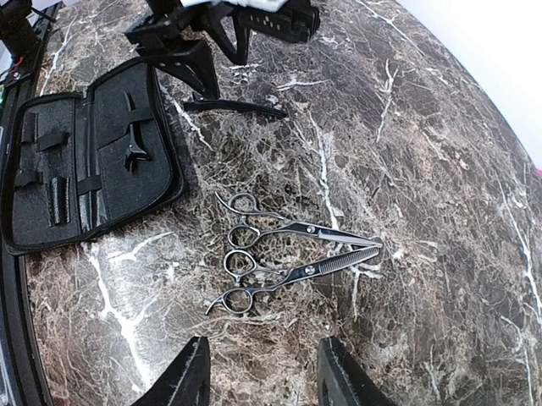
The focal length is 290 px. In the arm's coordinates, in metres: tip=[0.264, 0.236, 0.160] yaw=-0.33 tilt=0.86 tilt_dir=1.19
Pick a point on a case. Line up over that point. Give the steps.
Case: pixel (93, 164)
Going straight down, the gripper lands at: (254, 334)
Offset right in the picture ≈ -0.179 m
Offset up in the picture ≈ 0.164 m
Picture right, in the arm's axes = (cos(yaw), sin(yaw)) = (cos(-0.33), sin(-0.33)) = (0.946, -0.324)
Picture up, in the arm's axes = (-sin(yaw), cos(yaw)) = (0.324, 0.946)
Move = offset right × picture right + offset up × picture up = -0.179 × (0.946, -0.324) + 0.164 × (0.324, 0.946) = (-0.116, 0.213) m
Target = tip + move = (0.264, 0.236) + (-0.116, 0.213) = (0.148, 0.449) m
Distance to move = √((-0.116)² + 0.213²) = 0.243 m
Lined up already (within 0.02 m)? 0.243 ≥ 0.02, so no
